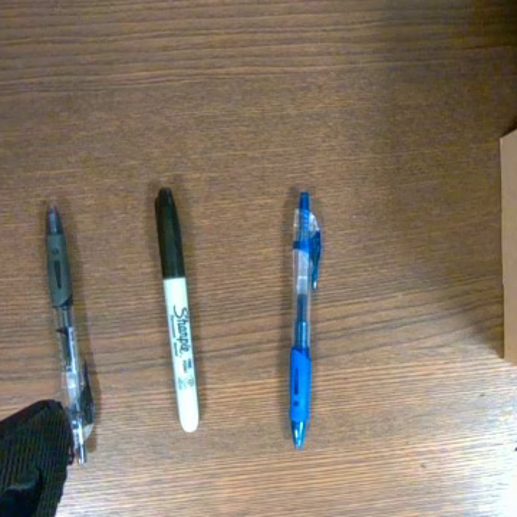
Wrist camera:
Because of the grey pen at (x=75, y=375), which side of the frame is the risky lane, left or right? left
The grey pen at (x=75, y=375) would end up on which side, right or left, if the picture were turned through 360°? left
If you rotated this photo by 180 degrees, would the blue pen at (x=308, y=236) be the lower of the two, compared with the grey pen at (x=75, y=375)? yes
